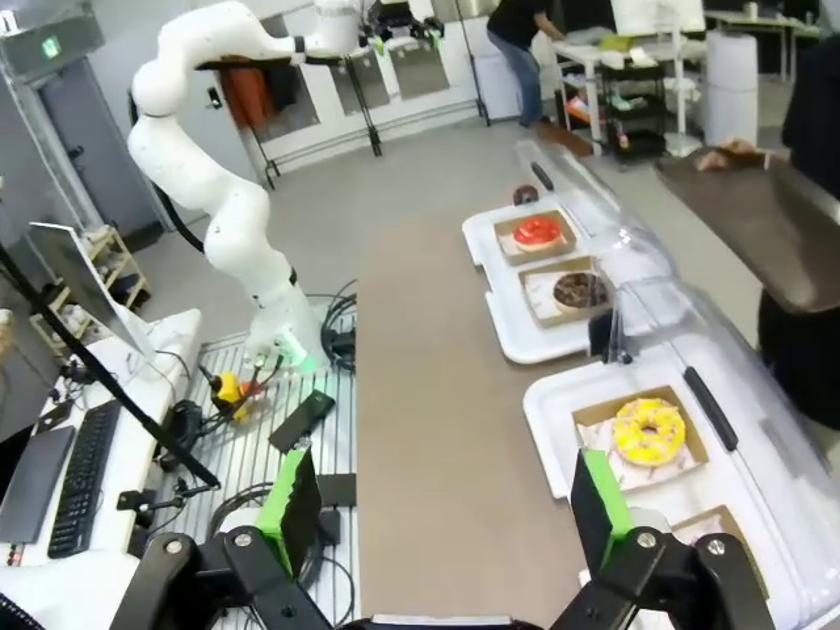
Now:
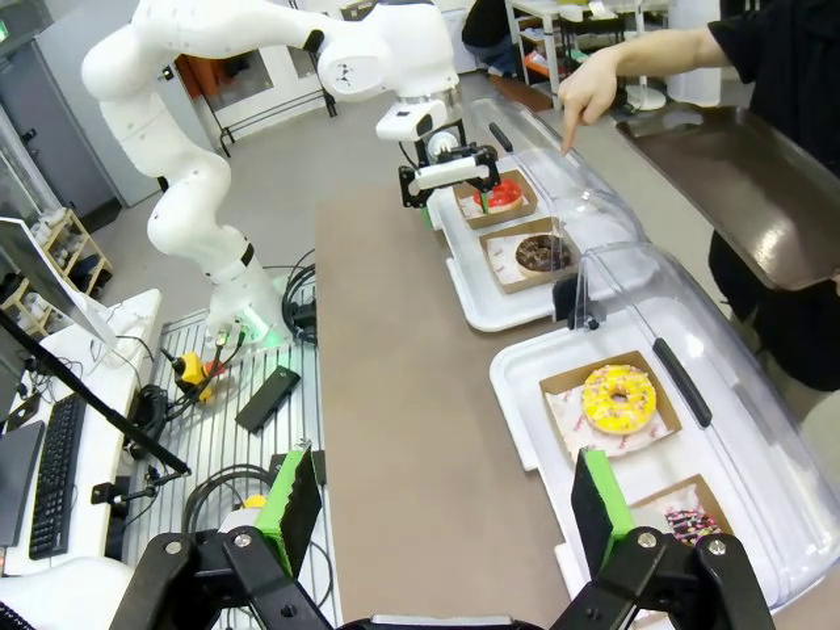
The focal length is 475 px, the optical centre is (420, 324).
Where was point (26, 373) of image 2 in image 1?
[61, 379]
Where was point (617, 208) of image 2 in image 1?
[652, 246]
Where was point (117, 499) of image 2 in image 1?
[143, 507]
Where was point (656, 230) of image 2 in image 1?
[692, 277]
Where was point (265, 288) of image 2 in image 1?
[306, 314]
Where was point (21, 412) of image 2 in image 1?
[48, 419]
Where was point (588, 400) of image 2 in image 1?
[619, 432]
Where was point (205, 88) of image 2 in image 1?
[252, 120]
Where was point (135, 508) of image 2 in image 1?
[161, 517]
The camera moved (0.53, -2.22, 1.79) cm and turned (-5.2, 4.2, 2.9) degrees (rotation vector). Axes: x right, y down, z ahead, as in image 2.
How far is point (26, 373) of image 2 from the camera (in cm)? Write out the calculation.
Same point in image 1: (61, 379)
Lens distortion: too large to triangulate
Depth by eye: about 107.0 cm
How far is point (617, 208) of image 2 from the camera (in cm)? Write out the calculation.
Same point in image 1: (652, 246)
Lens distortion: too large to triangulate
Depth by eye: about 58.0 cm
